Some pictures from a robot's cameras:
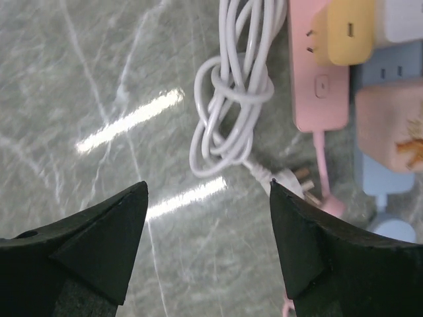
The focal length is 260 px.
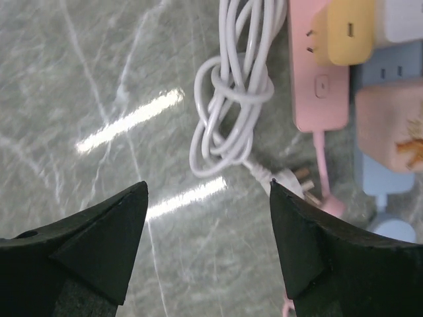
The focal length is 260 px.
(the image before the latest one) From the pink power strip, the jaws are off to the left as seen in the photo.
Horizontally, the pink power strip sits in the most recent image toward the right.
